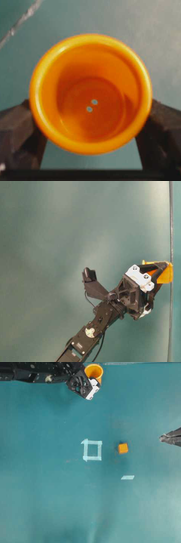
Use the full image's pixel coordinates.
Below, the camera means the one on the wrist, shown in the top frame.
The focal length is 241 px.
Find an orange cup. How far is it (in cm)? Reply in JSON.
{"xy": [90, 92], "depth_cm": 15.9}
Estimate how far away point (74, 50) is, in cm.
11.7
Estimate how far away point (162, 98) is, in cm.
22.4
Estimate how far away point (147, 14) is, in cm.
23.6
